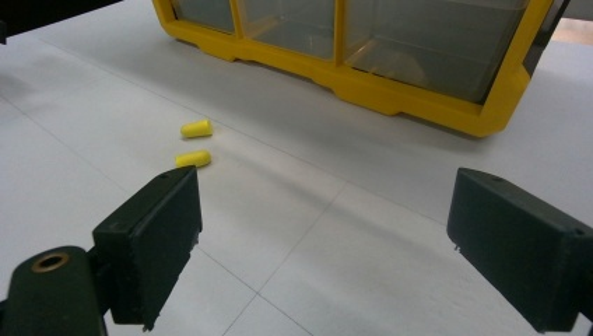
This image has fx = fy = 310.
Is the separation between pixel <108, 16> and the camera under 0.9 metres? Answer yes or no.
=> yes
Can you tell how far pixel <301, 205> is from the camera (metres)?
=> The camera is 0.193 metres from pixel <301, 205>.
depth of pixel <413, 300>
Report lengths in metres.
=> It's 0.148 metres away.
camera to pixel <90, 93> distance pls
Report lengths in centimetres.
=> Roughly 31.2 centimetres from the viewpoint.
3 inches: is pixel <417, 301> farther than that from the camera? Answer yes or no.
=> yes
